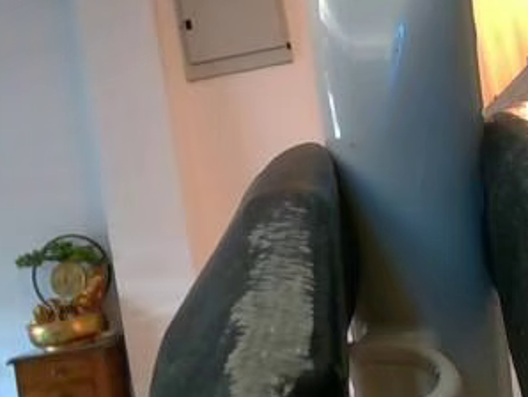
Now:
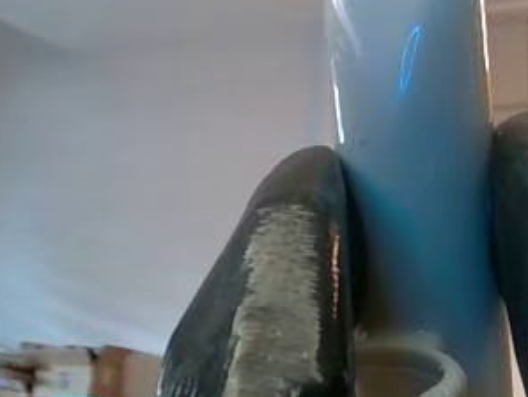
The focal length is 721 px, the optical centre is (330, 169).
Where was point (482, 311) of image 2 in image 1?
on the gripper
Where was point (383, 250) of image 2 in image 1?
moved
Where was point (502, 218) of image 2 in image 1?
on the gripper
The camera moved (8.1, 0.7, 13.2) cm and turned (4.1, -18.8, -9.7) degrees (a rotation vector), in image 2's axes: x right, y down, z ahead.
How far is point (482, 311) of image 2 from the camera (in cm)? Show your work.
In image 1: it moves with the camera, so can't triangulate
Depth ~ 8.8 cm
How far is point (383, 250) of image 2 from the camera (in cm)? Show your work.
In image 1: it moved, so can't triangulate
Depth ~ 9.0 cm
